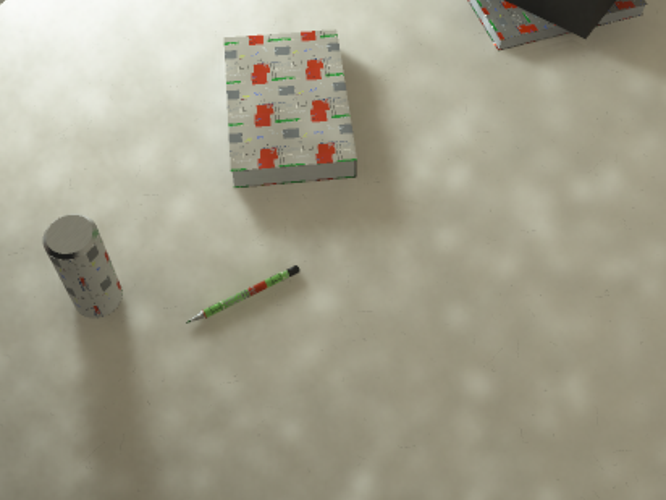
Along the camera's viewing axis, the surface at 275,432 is 89.6 cm out.
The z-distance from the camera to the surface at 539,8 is 116.0 cm.
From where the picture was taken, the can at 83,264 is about 86.3 cm away.
